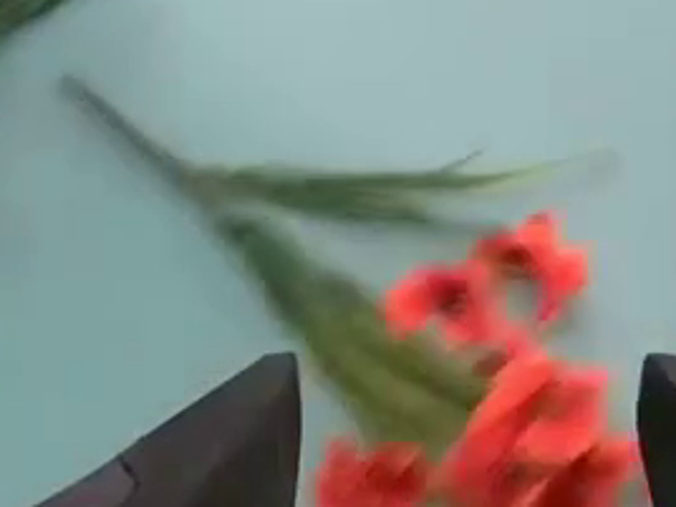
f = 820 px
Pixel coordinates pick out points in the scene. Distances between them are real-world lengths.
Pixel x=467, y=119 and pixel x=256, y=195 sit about 0.098 metres from each other.
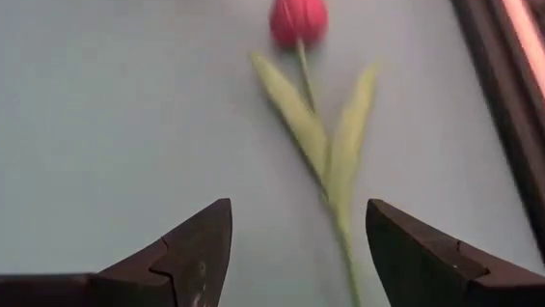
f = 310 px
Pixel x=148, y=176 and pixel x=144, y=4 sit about 0.140 metres from each other.
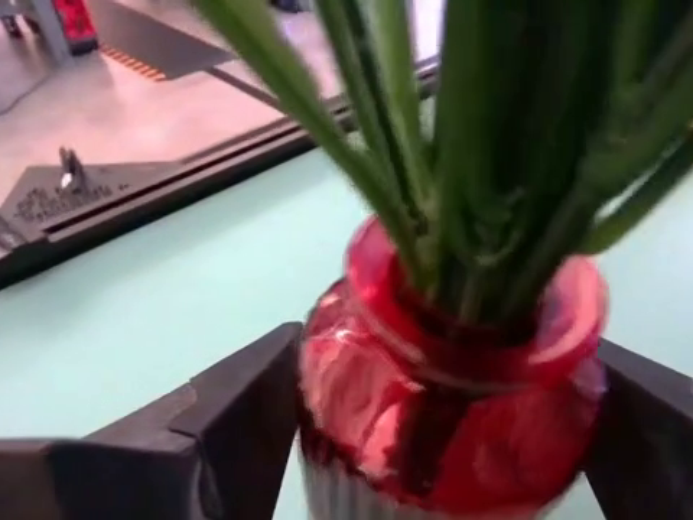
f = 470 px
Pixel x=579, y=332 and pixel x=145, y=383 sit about 0.181 metres from each other.
